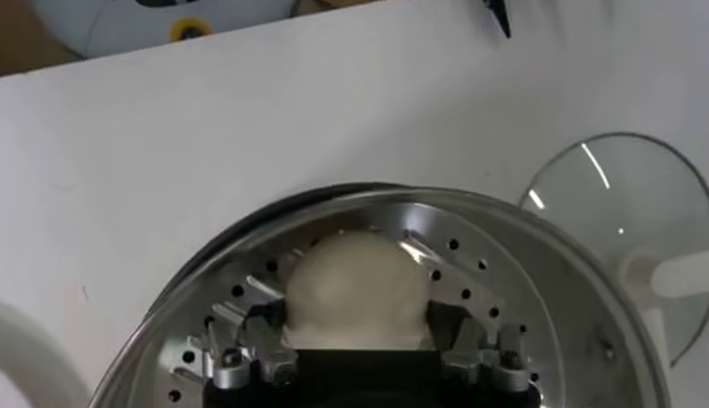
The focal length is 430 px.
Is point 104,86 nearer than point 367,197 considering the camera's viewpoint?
No

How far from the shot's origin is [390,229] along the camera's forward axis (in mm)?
258

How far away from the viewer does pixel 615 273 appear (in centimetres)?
47.7

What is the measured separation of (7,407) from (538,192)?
52.7cm

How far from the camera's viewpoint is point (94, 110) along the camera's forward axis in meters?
0.352

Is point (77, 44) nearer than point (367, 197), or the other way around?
point (367, 197)

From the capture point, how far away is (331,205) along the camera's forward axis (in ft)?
0.689

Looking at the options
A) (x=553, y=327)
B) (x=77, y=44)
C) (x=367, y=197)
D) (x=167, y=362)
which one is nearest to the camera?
(x=367, y=197)

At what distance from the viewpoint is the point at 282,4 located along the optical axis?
2.912 ft

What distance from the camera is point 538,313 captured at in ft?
0.935

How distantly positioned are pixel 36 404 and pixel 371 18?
1.466 feet

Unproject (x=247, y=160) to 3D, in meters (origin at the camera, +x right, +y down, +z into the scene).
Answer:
(-0.098, -0.040, 0.387)

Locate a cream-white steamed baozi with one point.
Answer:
(353, 287)

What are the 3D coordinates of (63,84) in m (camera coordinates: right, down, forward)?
(-0.243, -0.100, 0.346)

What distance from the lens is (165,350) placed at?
0.736 feet

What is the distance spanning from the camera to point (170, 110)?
0.369 metres

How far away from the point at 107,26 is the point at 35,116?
57.5 centimetres

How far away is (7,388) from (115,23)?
711 mm
